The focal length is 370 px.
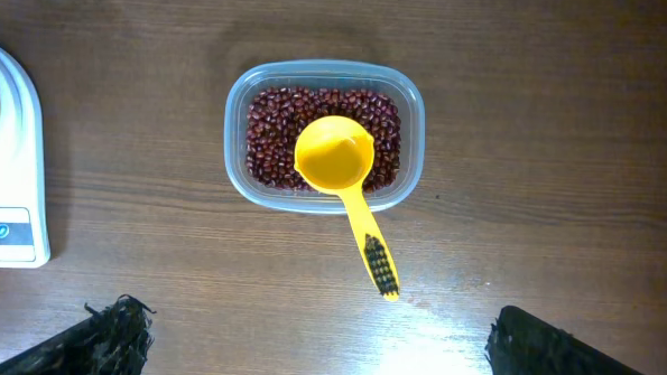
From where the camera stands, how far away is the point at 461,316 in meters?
0.38

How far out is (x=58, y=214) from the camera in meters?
0.36

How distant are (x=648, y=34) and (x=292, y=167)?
0.38m

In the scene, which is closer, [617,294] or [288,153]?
[288,153]

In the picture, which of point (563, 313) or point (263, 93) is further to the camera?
point (563, 313)

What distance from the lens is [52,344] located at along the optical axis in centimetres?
6.6

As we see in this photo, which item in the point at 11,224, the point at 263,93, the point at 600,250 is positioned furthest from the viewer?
the point at 600,250

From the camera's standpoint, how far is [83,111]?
13.91 inches

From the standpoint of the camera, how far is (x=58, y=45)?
34.9 cm

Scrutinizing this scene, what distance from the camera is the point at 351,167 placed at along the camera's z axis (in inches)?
11.65

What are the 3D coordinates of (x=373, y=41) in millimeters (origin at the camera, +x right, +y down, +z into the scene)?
(40, -144, 360)

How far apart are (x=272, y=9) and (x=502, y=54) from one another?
232 mm

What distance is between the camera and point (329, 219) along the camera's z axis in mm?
369

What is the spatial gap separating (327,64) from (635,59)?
318mm

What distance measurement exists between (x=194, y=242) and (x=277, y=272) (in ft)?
0.29

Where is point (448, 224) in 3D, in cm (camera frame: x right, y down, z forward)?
(11.7, 3.8, 37.3)

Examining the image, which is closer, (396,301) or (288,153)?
(288,153)

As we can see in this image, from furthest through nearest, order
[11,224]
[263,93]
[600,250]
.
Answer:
[600,250]
[11,224]
[263,93]

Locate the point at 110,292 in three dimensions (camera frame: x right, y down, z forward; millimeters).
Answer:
(-230, 109, 366)

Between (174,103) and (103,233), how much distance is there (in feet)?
0.49

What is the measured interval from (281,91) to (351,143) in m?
0.08

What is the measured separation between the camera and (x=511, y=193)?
1.227 ft

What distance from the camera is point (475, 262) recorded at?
37.7 centimetres
